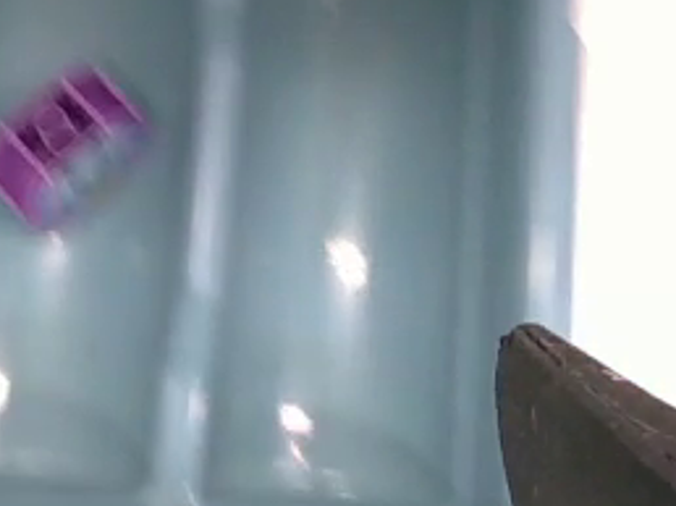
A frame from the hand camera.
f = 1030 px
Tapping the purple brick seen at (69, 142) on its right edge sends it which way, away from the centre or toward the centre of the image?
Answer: away from the centre
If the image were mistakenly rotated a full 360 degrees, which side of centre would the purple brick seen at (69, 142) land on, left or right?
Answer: left
